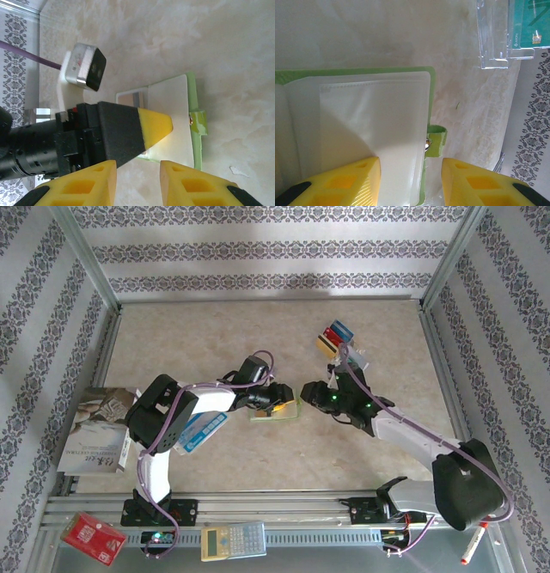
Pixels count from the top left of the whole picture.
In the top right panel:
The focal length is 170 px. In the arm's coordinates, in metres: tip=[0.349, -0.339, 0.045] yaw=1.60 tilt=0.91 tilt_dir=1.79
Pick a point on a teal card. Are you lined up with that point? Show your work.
Teal card: at (530, 22)
Going straight down, the gripper lands at: (398, 159)
Gap right in the picture ≈ 0.192 m
Gap up in the picture ≈ 0.094 m
Picture right, in the arm's axes = (cos(yaw), sin(yaw)) = (cos(1.60), sin(1.60)) = (-0.029, 1.000)
Picture up, in the arm's axes = (-sin(yaw), cos(yaw)) = (-1.000, -0.029)
Move = gap right × picture right + gap up × picture up = 0.192 × (-0.029, 1.000) + 0.094 × (-1.000, -0.029) = (-0.100, 0.189) m
Goal = tip + move = (0.349, -0.339) + (-0.100, 0.189) = (0.249, -0.150) m
Distance to move = √((-0.100)² + 0.189²) = 0.214 m
Lined up (within 0.02 m)? 0.214 ≥ 0.02, so no
